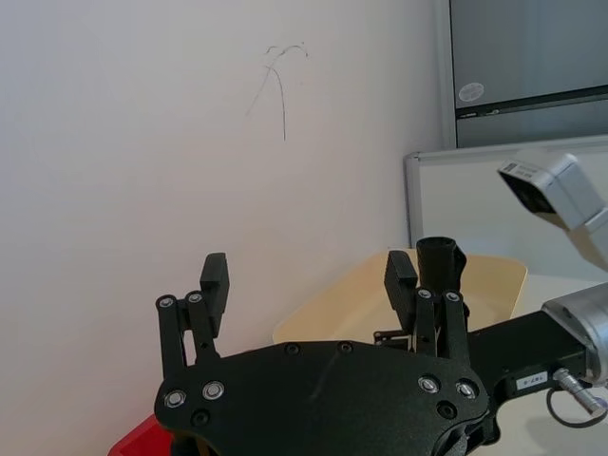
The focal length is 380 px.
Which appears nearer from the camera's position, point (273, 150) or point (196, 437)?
point (196, 437)

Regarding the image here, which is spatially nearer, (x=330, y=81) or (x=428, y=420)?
(x=428, y=420)

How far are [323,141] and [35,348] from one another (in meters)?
0.534

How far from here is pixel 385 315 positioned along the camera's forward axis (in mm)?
691

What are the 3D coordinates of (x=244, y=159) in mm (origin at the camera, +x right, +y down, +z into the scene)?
(-83, -101, 533)

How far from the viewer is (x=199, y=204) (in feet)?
1.551

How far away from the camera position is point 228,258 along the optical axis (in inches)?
20.37

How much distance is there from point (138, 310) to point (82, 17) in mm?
294

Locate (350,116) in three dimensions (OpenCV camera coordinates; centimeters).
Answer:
(9.7, -23.5, 77.5)

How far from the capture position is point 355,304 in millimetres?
703

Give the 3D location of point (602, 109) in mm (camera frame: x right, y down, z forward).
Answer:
(929, -372, 1147)

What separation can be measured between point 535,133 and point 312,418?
144.5cm

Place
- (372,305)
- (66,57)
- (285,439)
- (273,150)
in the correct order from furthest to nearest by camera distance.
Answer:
(372,305)
(273,150)
(66,57)
(285,439)

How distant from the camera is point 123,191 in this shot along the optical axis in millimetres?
390

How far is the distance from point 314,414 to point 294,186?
0.539m

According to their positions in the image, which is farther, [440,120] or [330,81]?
[440,120]

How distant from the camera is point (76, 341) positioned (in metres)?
0.356

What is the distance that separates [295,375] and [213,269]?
7.5cm

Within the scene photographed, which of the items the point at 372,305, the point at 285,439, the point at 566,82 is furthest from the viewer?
the point at 566,82

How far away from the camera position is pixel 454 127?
4.473ft

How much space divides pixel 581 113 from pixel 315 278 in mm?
1092

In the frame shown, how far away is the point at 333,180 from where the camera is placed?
2.401 ft

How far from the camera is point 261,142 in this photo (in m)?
0.561
